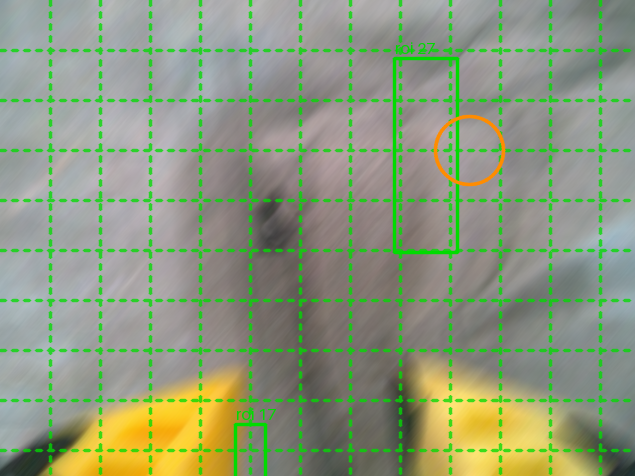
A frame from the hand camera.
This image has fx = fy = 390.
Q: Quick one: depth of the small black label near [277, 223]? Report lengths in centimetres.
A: 15.1 cm
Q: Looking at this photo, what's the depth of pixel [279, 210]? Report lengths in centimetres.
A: 15.1 cm
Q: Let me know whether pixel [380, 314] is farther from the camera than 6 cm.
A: Yes
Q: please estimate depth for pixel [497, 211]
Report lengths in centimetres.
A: 13.7 cm
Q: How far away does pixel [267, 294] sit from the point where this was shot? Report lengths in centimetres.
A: 15.2 cm
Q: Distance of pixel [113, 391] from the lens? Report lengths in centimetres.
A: 15.1 cm
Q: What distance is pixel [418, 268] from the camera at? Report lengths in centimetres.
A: 13.7 cm
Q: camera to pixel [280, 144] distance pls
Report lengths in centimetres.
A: 13.9 cm
